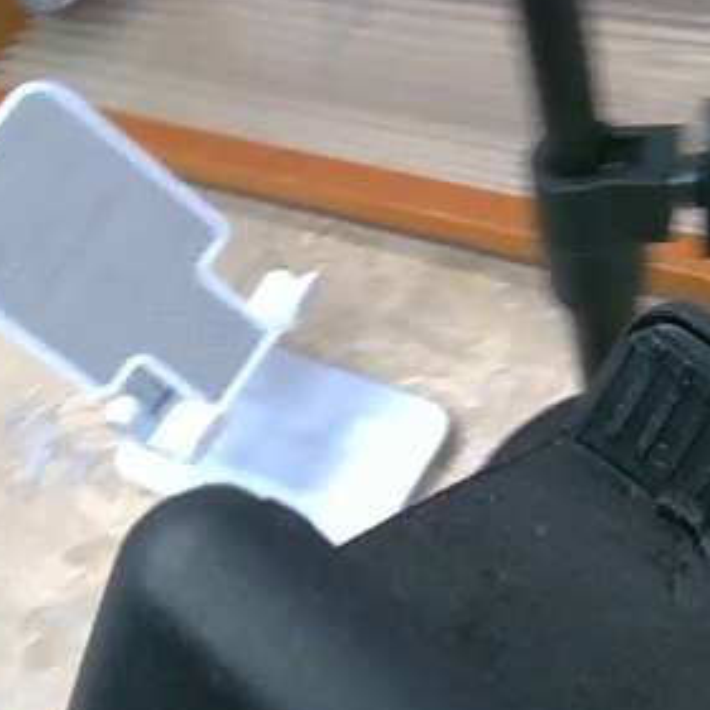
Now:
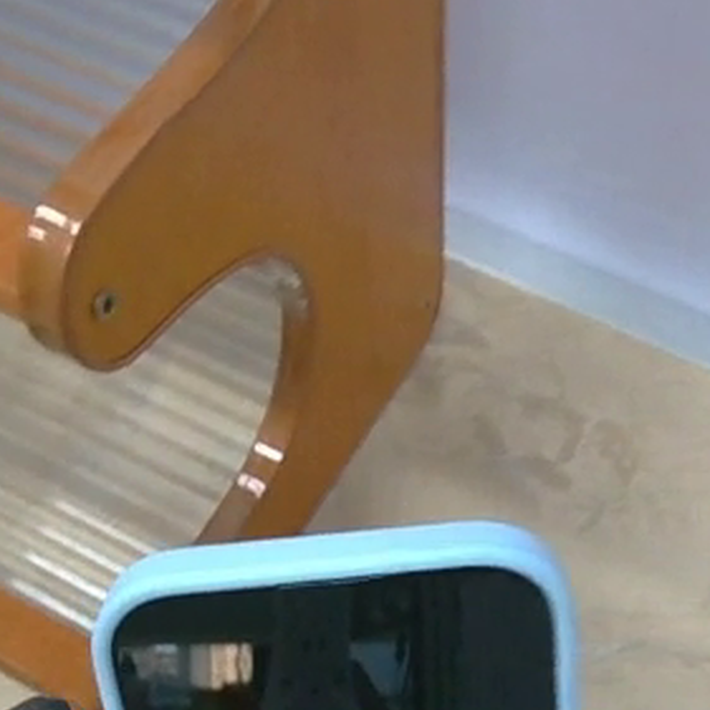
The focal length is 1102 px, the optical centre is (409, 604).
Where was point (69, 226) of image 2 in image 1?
out of view
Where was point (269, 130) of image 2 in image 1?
out of view
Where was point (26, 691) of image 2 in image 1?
out of view
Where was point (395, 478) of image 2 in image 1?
out of view
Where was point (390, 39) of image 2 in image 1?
out of view
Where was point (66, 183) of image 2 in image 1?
out of view
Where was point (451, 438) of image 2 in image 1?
out of view
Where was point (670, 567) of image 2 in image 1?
out of view
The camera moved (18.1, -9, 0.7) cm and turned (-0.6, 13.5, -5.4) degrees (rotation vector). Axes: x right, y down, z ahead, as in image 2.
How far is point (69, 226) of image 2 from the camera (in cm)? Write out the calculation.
Match in image 1: out of view, so can't triangulate
Depth by eye ≈ 19.6 cm
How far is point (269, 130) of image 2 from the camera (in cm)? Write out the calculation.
Match in image 1: out of view, so can't triangulate
Depth by eye ≈ 23.6 cm
